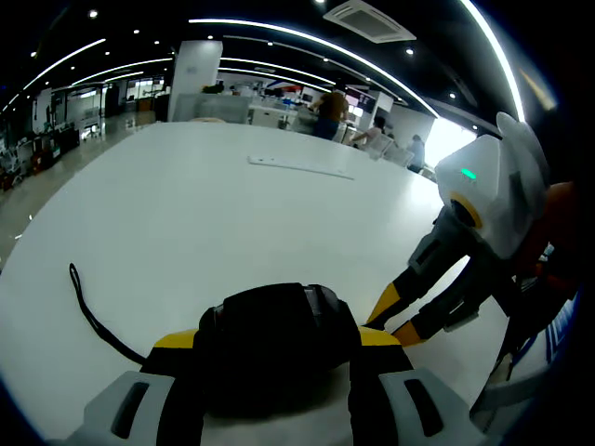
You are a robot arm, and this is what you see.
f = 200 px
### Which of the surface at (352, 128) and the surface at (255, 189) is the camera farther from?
The surface at (352, 128), by depth.

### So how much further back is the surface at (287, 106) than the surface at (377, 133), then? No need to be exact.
Around 181 centimeters deeper.

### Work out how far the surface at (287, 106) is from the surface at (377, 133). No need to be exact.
289 centimeters

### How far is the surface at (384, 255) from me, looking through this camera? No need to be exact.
Roughly 27 centimeters.

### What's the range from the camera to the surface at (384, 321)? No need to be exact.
That's 16 centimeters.

